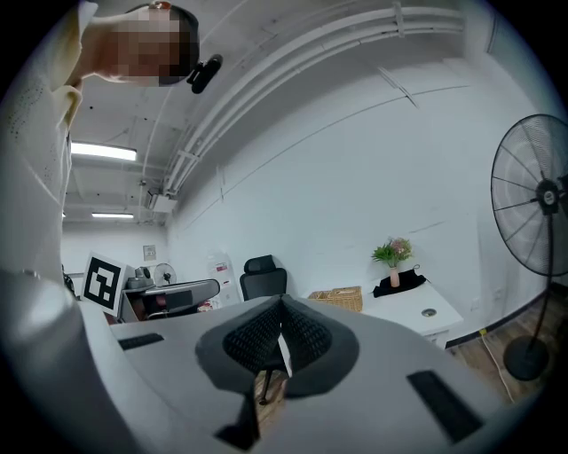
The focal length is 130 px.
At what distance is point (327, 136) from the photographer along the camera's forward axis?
104.9 centimetres

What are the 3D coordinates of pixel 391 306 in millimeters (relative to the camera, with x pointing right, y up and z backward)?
(536, -384, -497)

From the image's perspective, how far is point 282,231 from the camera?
4.274 ft

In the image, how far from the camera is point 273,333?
9.3cm

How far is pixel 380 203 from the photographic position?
2.774ft

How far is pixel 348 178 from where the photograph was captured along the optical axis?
0.972 m

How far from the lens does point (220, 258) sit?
5.560 feet

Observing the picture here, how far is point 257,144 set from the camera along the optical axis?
1516 millimetres

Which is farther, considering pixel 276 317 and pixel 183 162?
pixel 183 162

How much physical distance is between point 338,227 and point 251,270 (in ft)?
3.078

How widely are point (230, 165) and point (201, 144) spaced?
51.4cm

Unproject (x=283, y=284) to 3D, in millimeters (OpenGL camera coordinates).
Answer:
(2, -520, -1198)

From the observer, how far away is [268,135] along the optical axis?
142.9cm

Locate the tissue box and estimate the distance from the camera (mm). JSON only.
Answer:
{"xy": [335, 300], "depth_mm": 632}

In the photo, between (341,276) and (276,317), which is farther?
(341,276)

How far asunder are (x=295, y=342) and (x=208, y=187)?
2595mm

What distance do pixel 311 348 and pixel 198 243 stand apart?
2.808m

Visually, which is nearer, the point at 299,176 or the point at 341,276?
the point at 341,276
